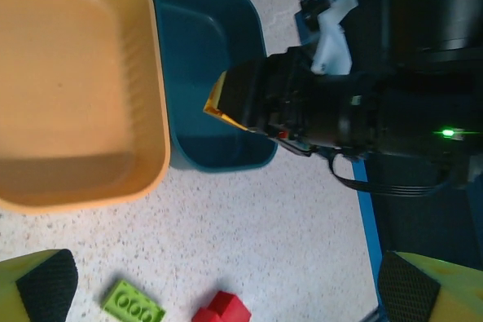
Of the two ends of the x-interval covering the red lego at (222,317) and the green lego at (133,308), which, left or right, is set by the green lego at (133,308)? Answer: left
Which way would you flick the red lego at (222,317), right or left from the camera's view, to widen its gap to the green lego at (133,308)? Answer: right
